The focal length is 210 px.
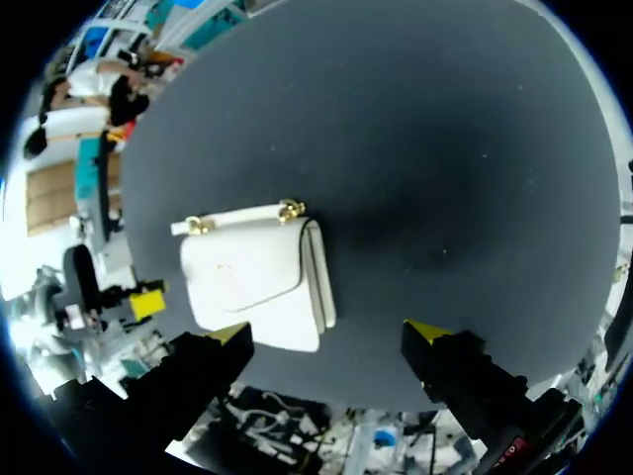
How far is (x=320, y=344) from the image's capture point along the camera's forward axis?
260mm

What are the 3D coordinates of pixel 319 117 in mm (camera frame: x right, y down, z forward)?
(-8, -135, 191)

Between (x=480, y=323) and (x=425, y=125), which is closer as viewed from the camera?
(x=425, y=125)

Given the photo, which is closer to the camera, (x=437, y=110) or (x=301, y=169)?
(x=437, y=110)

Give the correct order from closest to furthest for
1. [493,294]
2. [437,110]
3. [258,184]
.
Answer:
[437,110] → [493,294] → [258,184]

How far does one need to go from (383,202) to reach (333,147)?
2.91 inches

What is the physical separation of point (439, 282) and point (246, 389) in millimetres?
1462

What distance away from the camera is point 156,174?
1.012 feet

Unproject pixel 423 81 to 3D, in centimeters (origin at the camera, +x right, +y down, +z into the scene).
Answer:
(9.8, -16.6, 14.6)

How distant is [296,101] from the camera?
194 millimetres

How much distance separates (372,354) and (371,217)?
17.1 centimetres

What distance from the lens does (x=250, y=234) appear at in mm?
195

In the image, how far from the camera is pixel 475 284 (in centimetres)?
17.8

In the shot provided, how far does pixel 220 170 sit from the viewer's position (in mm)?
248

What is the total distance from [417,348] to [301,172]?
0.19m

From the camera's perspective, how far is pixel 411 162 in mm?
175

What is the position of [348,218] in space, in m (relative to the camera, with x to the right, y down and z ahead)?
(0.021, -0.028, 0.208)

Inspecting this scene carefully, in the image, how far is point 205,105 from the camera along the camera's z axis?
0.766ft

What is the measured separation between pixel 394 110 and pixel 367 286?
0.605 ft

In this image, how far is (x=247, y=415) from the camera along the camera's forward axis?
2.873 feet

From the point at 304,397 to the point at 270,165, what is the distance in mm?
378

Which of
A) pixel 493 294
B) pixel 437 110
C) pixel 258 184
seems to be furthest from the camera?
pixel 258 184
